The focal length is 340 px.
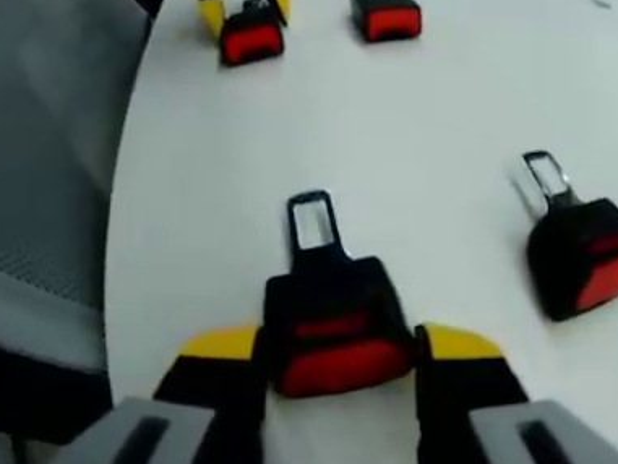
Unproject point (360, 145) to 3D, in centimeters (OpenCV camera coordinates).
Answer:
(2.9, -4.8, 18.4)

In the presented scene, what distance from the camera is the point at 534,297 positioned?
0.125 metres

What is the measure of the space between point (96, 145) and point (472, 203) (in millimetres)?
259

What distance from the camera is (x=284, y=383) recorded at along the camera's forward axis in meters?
0.111

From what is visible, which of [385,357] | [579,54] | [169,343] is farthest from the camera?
[579,54]

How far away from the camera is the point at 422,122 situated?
187mm

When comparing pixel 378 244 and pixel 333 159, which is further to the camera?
pixel 333 159

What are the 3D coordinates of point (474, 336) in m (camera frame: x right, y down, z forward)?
(0.051, 0.035, 0.095)

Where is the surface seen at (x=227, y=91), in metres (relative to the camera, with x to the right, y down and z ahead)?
(-0.061, -0.101, 0.230)

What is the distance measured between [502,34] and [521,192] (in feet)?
0.610

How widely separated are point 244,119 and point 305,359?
0.158m

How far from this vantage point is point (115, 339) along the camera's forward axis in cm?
14.2

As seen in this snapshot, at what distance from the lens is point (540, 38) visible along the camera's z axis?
228 mm

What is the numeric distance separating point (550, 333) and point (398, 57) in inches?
8.36

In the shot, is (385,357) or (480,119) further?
(480,119)

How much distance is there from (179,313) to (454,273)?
0.404ft

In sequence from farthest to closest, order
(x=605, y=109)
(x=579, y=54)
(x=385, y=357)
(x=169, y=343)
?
1. (x=579, y=54)
2. (x=605, y=109)
3. (x=169, y=343)
4. (x=385, y=357)

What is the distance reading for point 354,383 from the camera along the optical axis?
11.2cm

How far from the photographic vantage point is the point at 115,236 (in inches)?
6.85

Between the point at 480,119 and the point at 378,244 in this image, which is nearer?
the point at 378,244

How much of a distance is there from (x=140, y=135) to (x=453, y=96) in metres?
0.219

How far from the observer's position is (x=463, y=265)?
13.9cm

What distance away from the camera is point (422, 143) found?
0.584 feet
